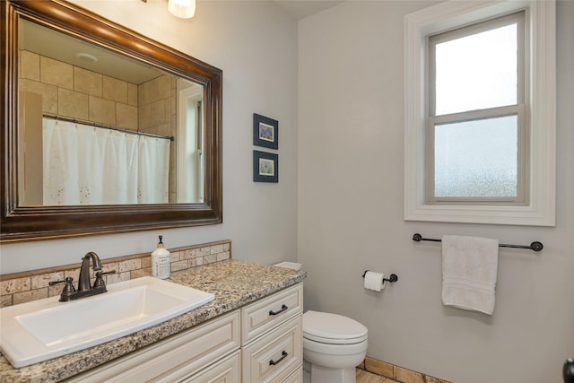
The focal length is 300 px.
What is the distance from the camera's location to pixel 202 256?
166 cm

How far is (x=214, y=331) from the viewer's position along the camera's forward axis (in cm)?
105

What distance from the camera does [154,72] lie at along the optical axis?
4.82ft

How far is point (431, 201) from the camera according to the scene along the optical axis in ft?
6.77

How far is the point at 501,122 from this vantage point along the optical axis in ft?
6.06

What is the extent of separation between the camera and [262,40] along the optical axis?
7.06ft

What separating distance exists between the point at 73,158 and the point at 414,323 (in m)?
2.17

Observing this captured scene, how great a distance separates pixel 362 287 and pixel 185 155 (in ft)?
5.15

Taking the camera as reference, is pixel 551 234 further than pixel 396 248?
No

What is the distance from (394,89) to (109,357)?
2126 millimetres

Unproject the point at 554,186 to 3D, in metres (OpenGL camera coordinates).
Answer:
(1.43, 0.03, -1.59)

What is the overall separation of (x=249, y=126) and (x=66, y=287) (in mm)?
1366

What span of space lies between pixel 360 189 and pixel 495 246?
90cm

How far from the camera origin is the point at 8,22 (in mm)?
1022

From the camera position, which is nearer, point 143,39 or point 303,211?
point 143,39

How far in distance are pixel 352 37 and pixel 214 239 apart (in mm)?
1802

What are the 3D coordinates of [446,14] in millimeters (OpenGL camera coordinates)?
(1014, 1126, -1889)

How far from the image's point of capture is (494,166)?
1.86 m

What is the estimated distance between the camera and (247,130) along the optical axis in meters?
2.02

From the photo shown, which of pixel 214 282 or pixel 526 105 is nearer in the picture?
pixel 214 282

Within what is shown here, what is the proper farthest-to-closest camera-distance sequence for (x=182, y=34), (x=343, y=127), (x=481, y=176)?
(x=343, y=127), (x=481, y=176), (x=182, y=34)

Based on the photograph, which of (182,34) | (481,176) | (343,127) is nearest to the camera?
(182,34)

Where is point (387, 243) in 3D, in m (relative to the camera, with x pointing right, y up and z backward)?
(0.72, -0.37, -2.11)
